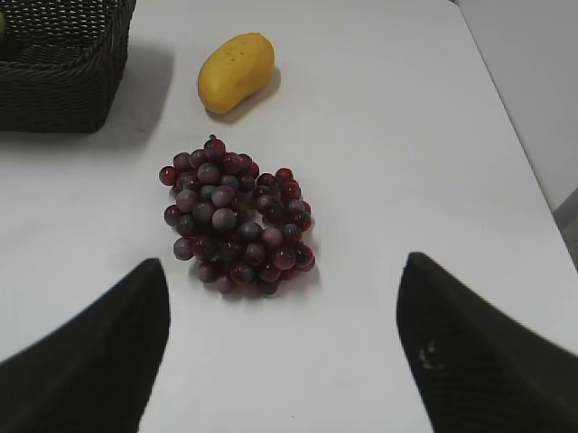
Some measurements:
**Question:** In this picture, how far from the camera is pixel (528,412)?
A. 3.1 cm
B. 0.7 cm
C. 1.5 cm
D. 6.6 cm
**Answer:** D

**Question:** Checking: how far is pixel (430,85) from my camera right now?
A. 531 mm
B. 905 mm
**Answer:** A

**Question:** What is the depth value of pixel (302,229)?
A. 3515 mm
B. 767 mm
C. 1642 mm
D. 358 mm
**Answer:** D

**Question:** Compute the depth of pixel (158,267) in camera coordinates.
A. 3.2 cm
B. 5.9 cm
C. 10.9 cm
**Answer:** C

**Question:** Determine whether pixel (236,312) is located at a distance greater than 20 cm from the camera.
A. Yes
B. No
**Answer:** A

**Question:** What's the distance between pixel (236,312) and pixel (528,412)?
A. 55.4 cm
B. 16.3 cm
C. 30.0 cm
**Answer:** C

